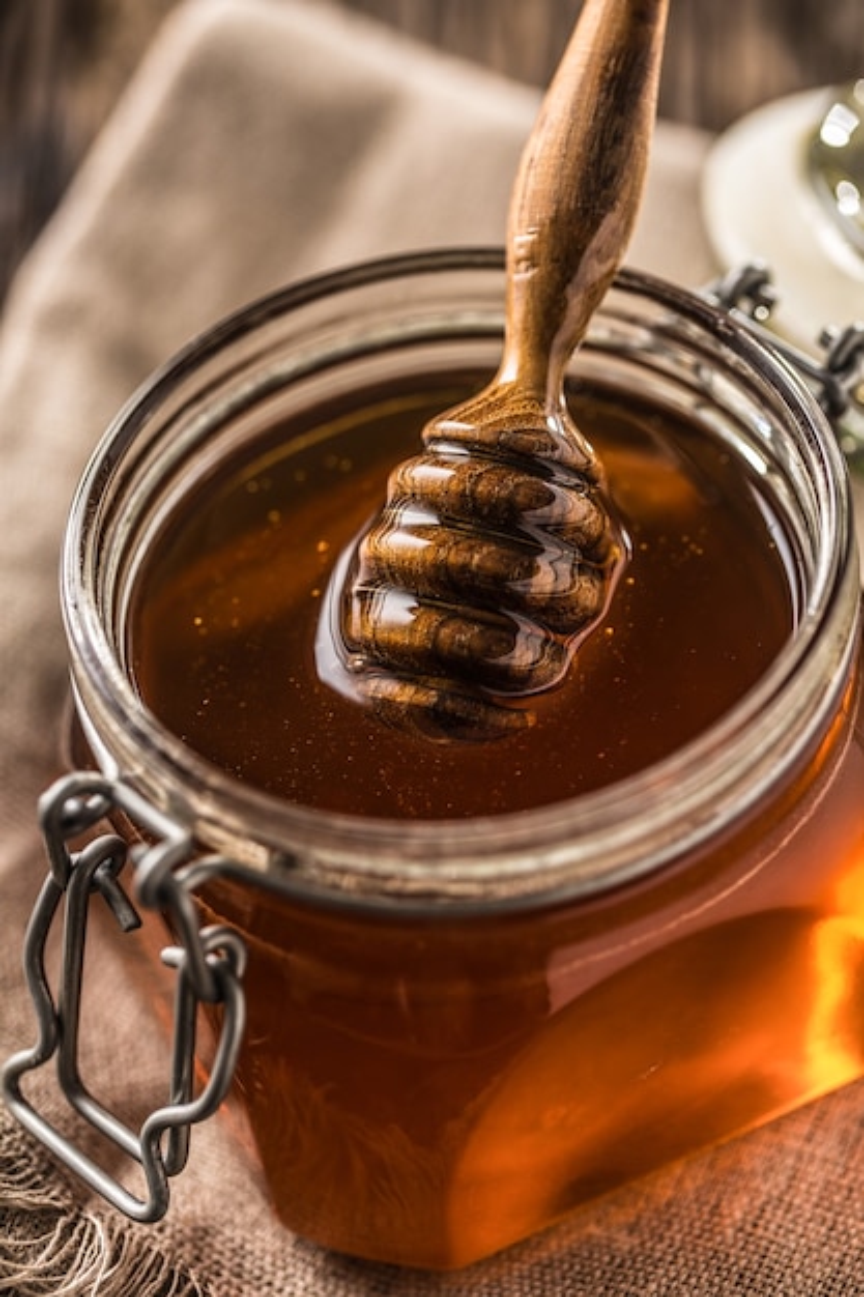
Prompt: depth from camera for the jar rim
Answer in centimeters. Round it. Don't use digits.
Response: Thirty-five centimetres.

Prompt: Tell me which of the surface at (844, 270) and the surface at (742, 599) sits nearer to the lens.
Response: The surface at (742, 599).

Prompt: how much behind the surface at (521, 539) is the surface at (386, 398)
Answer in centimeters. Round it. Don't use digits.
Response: Six centimetres.

